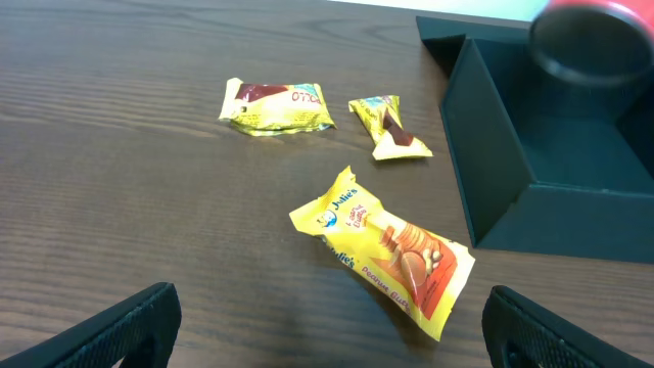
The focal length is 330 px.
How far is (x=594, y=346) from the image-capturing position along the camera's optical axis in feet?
0.201

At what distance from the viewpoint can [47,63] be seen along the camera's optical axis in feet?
1.203

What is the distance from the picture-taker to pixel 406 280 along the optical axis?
20.6 cm

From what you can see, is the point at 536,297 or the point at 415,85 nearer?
the point at 536,297

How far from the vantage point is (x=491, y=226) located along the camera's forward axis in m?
0.234

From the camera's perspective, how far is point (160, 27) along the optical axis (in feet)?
1.448

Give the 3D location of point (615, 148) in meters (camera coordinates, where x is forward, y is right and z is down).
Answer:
(0.342, 0.298, -0.037)

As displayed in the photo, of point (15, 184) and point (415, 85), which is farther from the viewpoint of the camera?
point (415, 85)

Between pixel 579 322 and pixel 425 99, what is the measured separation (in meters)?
0.252

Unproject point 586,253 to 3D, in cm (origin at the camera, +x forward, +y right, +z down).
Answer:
(24.9, 19.5, 5.2)

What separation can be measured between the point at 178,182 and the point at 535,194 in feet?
0.853

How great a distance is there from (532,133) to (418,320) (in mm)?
258

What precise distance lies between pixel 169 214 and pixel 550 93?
38.5 cm

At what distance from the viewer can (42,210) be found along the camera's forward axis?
0.247 meters

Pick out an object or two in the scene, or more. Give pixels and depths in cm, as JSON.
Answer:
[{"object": "box", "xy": [531, 175], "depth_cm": 19.5}]

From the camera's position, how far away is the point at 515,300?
81mm

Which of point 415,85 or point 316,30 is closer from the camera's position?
point 415,85

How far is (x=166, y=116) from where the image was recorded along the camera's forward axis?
1.069 feet
